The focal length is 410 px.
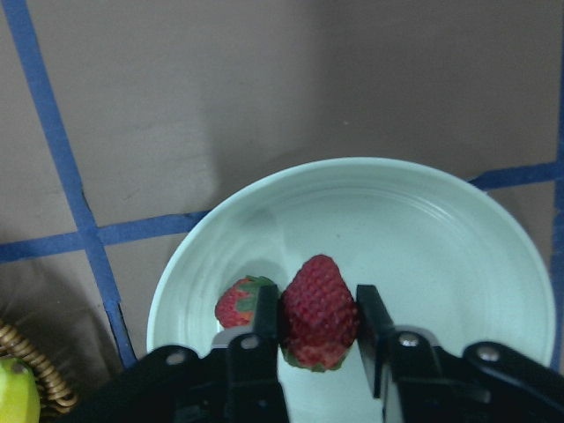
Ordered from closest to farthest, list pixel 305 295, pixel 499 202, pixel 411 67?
pixel 305 295, pixel 411 67, pixel 499 202

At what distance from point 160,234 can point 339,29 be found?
127 millimetres

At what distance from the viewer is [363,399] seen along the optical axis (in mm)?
234

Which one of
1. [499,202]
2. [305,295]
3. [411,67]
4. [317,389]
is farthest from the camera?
[317,389]

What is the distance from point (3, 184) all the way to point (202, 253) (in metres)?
0.10

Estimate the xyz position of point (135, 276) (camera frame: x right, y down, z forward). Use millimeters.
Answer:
(-78, 34, 210)

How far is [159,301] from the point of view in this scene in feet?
0.62

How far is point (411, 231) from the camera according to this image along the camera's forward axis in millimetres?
202

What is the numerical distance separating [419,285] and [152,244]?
0.14 meters

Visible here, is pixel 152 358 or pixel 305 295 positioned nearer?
pixel 152 358

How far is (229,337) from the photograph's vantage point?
120 mm

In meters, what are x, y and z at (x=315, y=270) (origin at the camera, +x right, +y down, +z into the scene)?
(0.010, 0.022, 0.152)

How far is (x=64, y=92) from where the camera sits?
18.2cm

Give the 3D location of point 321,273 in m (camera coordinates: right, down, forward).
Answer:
(0.012, 0.023, 0.150)

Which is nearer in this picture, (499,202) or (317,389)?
(499,202)

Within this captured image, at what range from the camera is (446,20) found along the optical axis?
179 millimetres

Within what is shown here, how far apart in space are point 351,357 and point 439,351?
12.5 centimetres

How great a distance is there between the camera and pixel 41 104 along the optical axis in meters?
0.18

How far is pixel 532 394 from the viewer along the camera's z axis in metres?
0.09

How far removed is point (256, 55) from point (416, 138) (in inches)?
3.27

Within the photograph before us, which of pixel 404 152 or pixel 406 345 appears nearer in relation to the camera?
pixel 406 345

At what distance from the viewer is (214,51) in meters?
0.18

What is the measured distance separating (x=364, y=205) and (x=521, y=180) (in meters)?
0.08
